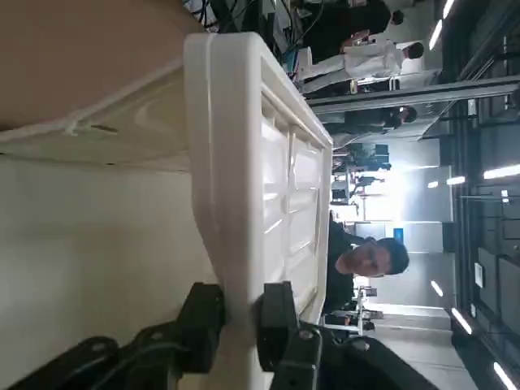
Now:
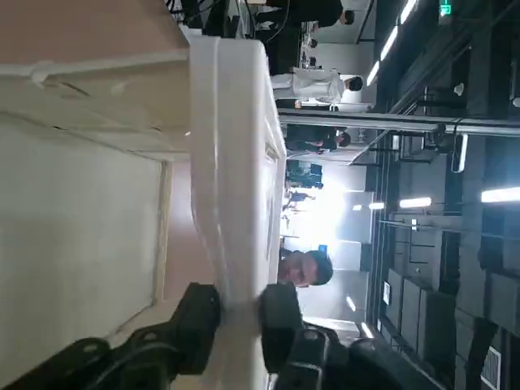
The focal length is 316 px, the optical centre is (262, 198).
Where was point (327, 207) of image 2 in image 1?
[399, 188]
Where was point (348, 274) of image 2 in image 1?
[430, 257]
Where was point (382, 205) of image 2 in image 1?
[462, 179]
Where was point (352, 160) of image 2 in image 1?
[421, 134]
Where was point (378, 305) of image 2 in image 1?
[469, 288]
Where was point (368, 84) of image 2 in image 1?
[431, 47]
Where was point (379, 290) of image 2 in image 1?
[469, 272]
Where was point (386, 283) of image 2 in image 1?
[477, 265]
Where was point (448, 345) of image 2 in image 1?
out of view
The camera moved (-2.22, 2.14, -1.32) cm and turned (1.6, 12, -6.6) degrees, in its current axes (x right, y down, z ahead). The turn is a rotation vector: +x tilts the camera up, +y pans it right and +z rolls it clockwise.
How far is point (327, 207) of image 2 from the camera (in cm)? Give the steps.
Same point in image 1: (399, 188)
Lens distortion: small
Without the rotation = (399, 188) rotated by (-1.6, -12, 6.6) degrees = (326, 208)
Parallax in x = 326 − 327 = -1 px, too small to triangulate
Depth by eye ≈ 660.6 cm
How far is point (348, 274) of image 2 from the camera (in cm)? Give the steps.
Same point in image 1: (430, 257)
Lens distortion: small
Without the rotation = (430, 257) rotated by (-1.6, -12, 6.6) degrees = (346, 275)
Parallax in x = 346 − 348 = -2 px, too small to triangulate
Depth by eye ≈ 659.3 cm
